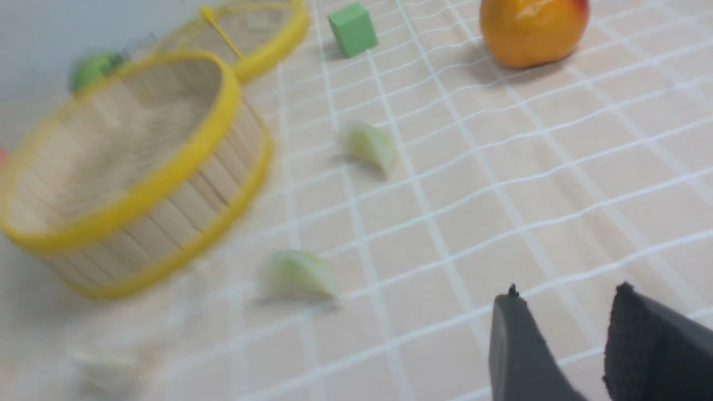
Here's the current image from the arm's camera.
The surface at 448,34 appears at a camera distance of 48.5 centimeters.
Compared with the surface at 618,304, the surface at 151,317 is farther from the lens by 23.4 centimeters.
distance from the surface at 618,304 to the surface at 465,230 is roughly 21.4 centimeters
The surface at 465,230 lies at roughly 31.6 centimeters from the camera.
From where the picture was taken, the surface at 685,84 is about 31.1 centimeters away.
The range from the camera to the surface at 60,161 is 44.9 centimeters.
